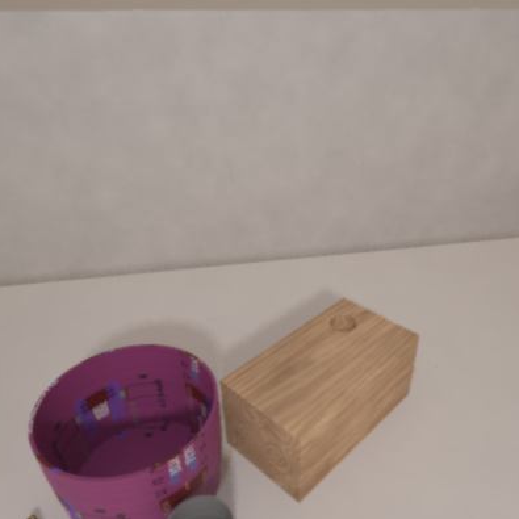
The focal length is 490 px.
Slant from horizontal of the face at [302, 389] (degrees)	0
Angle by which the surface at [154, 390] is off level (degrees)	86
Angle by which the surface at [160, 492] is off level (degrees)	88
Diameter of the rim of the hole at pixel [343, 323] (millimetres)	21
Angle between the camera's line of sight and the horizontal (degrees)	30
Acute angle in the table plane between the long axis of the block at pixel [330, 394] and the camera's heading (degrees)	48
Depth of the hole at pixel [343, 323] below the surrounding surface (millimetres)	8
